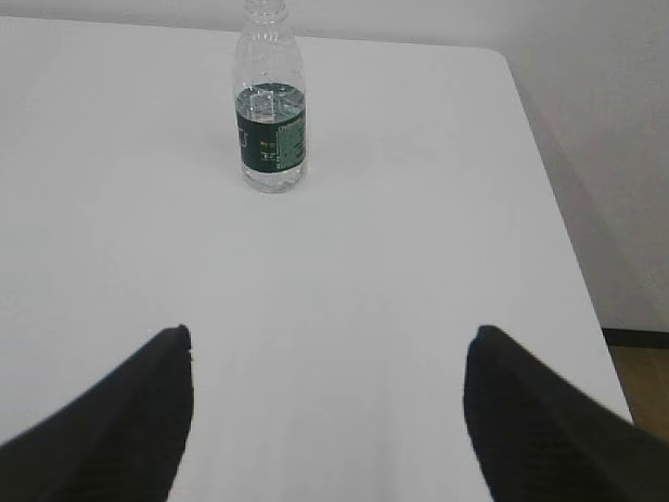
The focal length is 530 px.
Roughly how far is the spot at pixel (157, 410) from the spot at pixel (554, 10) in the actual scene?
A) 27.4 centimeters
B) 69.0 centimeters
C) 43.4 centimeters
D) 17.2 centimeters
Answer:
B
Depth to the spot at pixel (639, 118), please.
A) 74.0 centimeters
B) 35.1 centimeters
Answer:
A
hey which is further back, the spot at pixel (267, 97) or the spot at pixel (554, 10)
A) the spot at pixel (267, 97)
B) the spot at pixel (554, 10)
Answer:
B
Estimate the camera's range to the spot at pixel (157, 410).
A) 5.1 centimeters
B) 10.4 centimeters
Answer:
B
